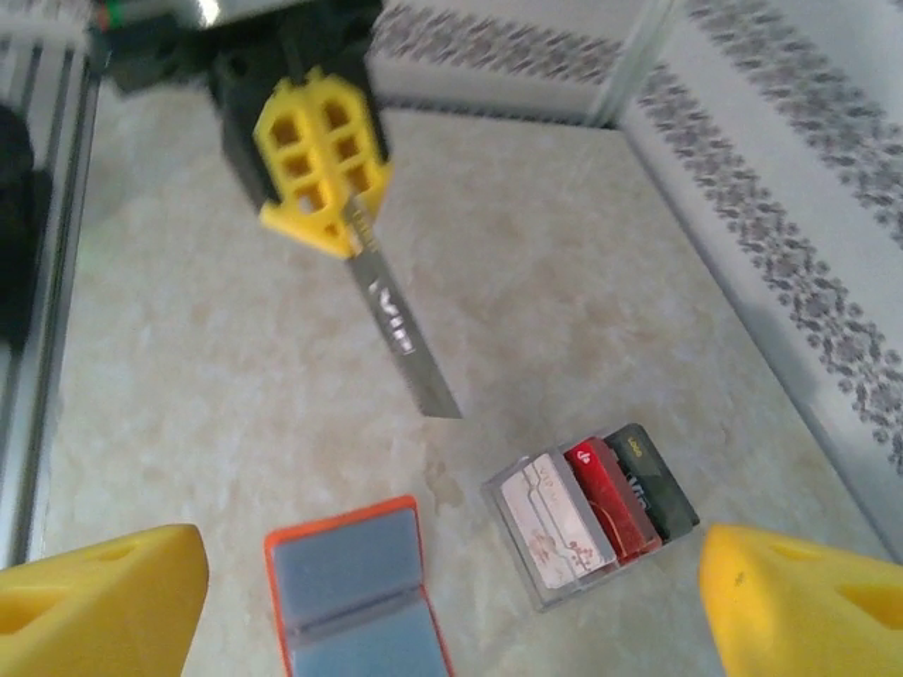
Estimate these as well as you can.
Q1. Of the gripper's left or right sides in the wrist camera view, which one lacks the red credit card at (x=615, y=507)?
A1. Left.

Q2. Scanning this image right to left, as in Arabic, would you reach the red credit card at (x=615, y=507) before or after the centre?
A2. Before.

